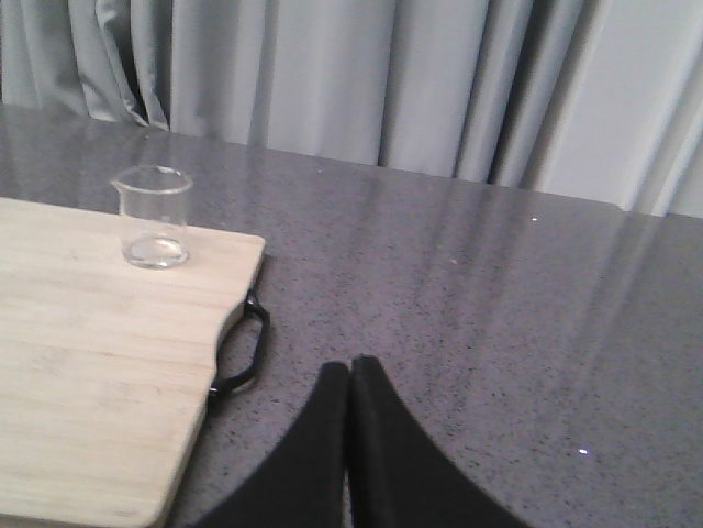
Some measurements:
Query: Please tell me the depth of the black handle at (244, 356) as seen from the camera.
A) 13.3 inches
B) 9.2 inches
C) 6.4 inches
Result: A) 13.3 inches
Query: Is the countertop at (472, 286) more in the foreground than the board at (100, 364)?
A) Yes
B) No
Result: B) No
Query: Estimate the camera's range to the point at (153, 353).
A) 11.8 inches
B) 6.9 inches
C) 20.2 inches
D) 4.1 inches
Result: A) 11.8 inches
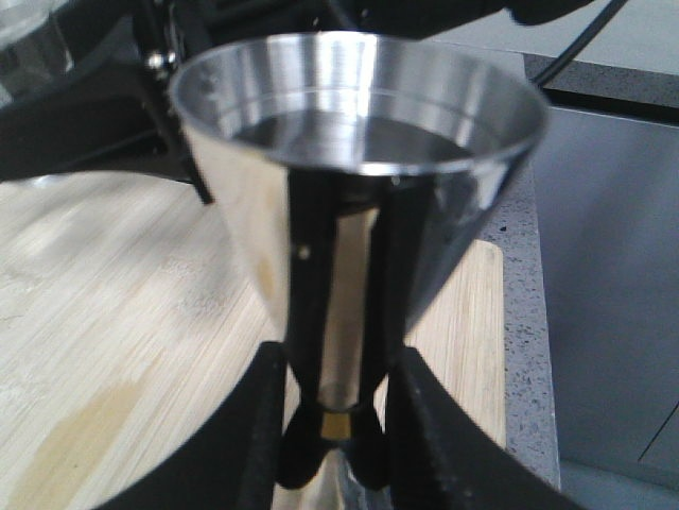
Query: Please tell me the depth of the point at (80, 205) as seen from the camera.
A) 5.7 inches
B) 42.5 inches
C) 21.7 inches
D) 11.1 inches
Result: D) 11.1 inches
Query: Is the point at (330, 389) more in the foreground than the shiny steel jigger at (355, 191)?
A) Yes
B) No
Result: B) No
Query: Estimate the camera's range to the point at (615, 319).
A) 63.4 inches
B) 30.9 inches
Result: B) 30.9 inches
